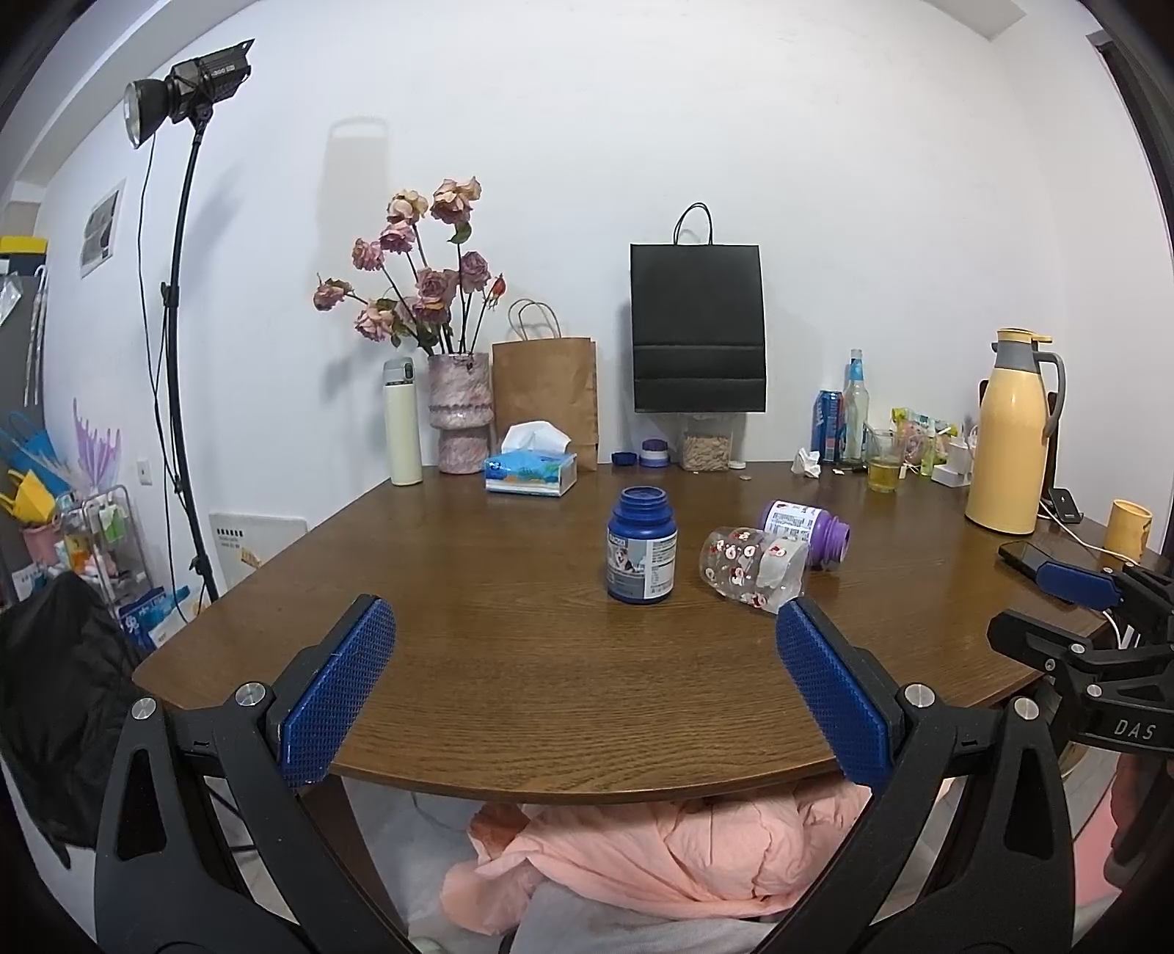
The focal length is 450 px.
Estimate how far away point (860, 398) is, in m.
0.886
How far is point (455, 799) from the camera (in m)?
0.254
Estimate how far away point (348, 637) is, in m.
0.085
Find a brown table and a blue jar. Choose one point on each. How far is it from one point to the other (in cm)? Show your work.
Brown table: pixel (478, 661), depth: about 31.6 cm
Blue jar: pixel (640, 547), depth: about 38.2 cm
Difference in the image plane: about 15.2 cm
Depth difference = 38.2 - 31.6 = 6.6 cm
Total distance = sqrt(difference in the image plane^2 + depth difference^2) = sqrt(15.2^2 + 6.6^2) = 16.6 cm
